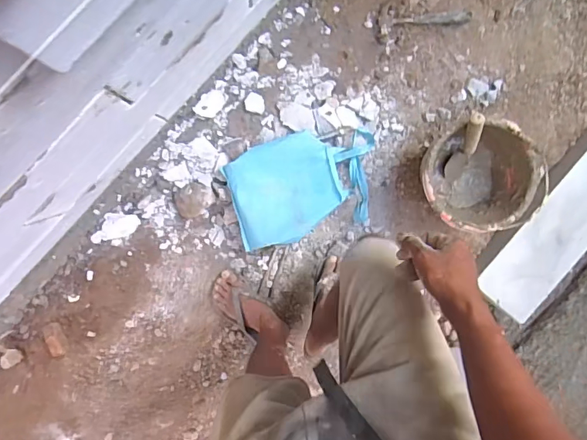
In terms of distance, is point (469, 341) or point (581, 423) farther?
point (581, 423)

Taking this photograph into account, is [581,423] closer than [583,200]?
Yes

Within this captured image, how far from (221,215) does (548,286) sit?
919 mm

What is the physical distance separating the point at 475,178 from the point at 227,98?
0.668 metres

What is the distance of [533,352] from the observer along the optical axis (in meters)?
1.302

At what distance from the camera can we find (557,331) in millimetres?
1292

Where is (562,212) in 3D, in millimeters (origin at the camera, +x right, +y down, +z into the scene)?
(719, -19, 1236)

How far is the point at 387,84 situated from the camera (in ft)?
4.009

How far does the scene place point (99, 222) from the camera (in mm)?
1203

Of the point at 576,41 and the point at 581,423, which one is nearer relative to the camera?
the point at 581,423

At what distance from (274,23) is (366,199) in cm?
50.8

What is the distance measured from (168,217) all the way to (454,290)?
2.963 feet

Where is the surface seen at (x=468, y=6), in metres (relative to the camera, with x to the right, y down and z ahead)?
(0.442, -0.538, 1.169)

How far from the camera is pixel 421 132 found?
4.040ft

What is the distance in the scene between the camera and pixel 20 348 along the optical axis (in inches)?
48.00

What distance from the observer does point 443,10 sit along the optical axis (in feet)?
3.822

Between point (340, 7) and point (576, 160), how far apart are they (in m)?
0.741

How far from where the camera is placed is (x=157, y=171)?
3.950 feet

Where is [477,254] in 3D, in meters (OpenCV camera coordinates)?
(0.535, 0.100, 1.344)

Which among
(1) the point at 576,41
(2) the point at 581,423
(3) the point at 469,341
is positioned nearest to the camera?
(3) the point at 469,341

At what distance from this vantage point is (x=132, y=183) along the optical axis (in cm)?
119.4

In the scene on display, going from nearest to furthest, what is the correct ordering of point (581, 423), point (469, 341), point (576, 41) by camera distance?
1. point (469, 341)
2. point (581, 423)
3. point (576, 41)

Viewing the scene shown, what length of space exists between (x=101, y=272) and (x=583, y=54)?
4.607 feet
